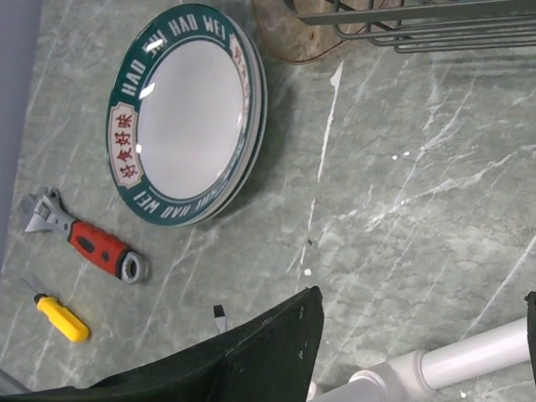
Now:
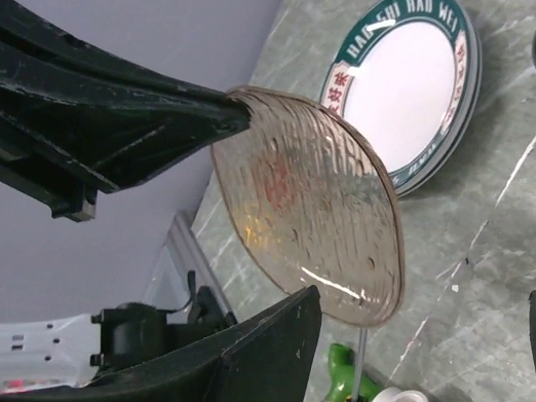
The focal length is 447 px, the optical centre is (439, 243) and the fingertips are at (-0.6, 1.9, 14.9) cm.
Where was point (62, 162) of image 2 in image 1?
out of view
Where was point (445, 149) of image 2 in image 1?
[251, 144]
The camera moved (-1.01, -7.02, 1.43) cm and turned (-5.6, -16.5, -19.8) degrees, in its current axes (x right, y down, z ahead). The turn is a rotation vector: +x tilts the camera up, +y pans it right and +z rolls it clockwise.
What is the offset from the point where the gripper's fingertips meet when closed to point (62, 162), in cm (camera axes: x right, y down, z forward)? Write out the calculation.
In image 1: out of view, so can't triangulate
Estimated depth ≈ 21.9 cm
Right of the camera ≈ -18.8 cm
Down from the camera ≈ -4.0 cm
From the fingertips = (right, down, depth) - fingertips = (-18.8, -4.0, 21.9) - (-0.6, 1.9, 14.9) = (-18.2, -5.9, 7.0) cm
Would closing now pinch that exact spot? no
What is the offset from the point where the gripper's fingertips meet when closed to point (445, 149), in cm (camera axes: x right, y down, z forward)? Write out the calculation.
In image 1: (251, 144)
Lens distortion: small
Without the rotation = (251, 144) rotated by (5.6, 16.5, 19.8) degrees = (433, 70)
Shift in y = 70 - 149 = -79 px
Pixels from centre = 70 - 243 = -173 px
Depth = (focal length × move down - pixels from centre × move ahead) / shift = (447 × (-7.02) - (-173) × 1.43) / (-79) = (-3137.94 - (-247.39)) / (-79) = -2890.55 / (-79) = 36.6 cm
Right of the camera = (x - centre x) × depth / focal length = (445 - 439) × 36.6 / 447 = 0.5 cm
Down from the camera = (y - centre y) × depth / focal length = (149 - 243) × 36.6 / 447 = -7.7 cm
From the fingertips = (right, down, depth) - fingertips = (0.5, -7.7, 36.6) - (-0.6, 1.9, 14.9) = (1.1, -9.6, 21.7) cm
Would closing now pinch that exact spot? no
